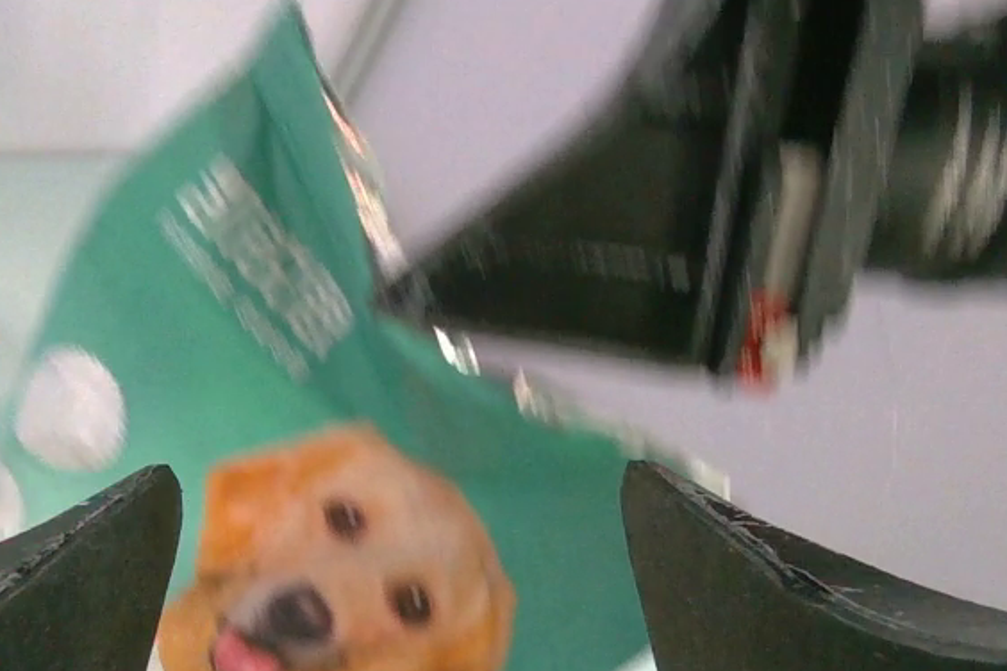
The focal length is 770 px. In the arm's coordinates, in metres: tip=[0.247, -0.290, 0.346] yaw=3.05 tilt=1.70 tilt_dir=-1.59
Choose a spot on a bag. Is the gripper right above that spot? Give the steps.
Bag: at (220, 316)
Where the gripper would land: below the picture
Error right in the picture: about -0.036 m
Error up in the picture: about 0.089 m
Picture right, in the arm's axes = (cos(yaw), sin(yaw)) = (cos(3.05), sin(3.05)) = (-0.996, 0.091)
Picture up, in the arm's axes = (-sin(yaw), cos(yaw)) = (-0.091, -0.996)
Move = error right * picture right + error up * picture up = -0.036 * (-0.996, 0.091) + 0.089 * (-0.091, -0.996) = (0.028, -0.092) m
Goal = tip + move = (0.247, -0.290) + (0.028, -0.092) = (0.275, -0.382) m
Distance to move = sqrt(0.028^2 + (-0.092)^2) = 0.096 m
Lined up (within 0.02 m)? 0.096 >= 0.02, so no
